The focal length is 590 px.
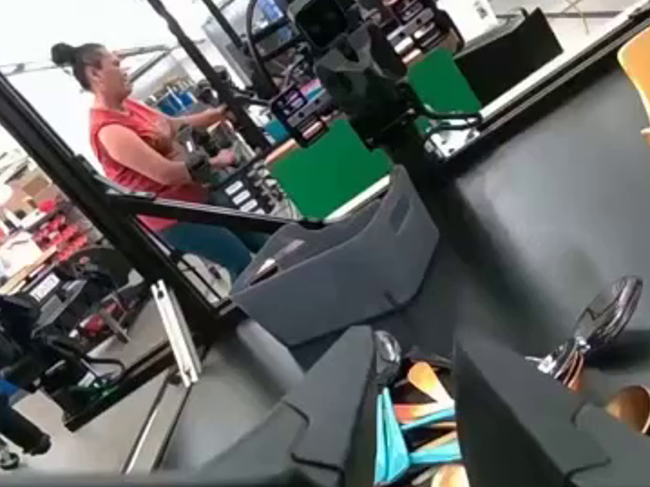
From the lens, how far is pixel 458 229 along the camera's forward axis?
2.019 ft

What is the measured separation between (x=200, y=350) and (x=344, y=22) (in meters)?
0.490

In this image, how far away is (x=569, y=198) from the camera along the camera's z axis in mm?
510

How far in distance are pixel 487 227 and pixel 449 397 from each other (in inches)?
9.27

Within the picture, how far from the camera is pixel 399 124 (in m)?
0.719

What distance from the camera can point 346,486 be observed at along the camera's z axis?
0.057 meters

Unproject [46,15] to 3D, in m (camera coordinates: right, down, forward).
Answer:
(-1.734, -1.425, 3.796)

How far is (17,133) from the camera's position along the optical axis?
74.2cm

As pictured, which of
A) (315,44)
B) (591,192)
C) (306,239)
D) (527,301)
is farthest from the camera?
(306,239)

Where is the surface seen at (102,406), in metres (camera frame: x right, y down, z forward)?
(-0.333, 0.245, 0.896)

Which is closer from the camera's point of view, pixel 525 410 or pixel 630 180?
pixel 525 410

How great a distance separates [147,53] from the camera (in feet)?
13.287

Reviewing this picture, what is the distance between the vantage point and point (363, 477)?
0.070m

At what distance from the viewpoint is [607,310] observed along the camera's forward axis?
1.088 ft

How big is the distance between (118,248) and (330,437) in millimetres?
801

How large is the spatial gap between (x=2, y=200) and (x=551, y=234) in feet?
12.505

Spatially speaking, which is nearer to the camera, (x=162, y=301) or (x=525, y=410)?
(x=525, y=410)
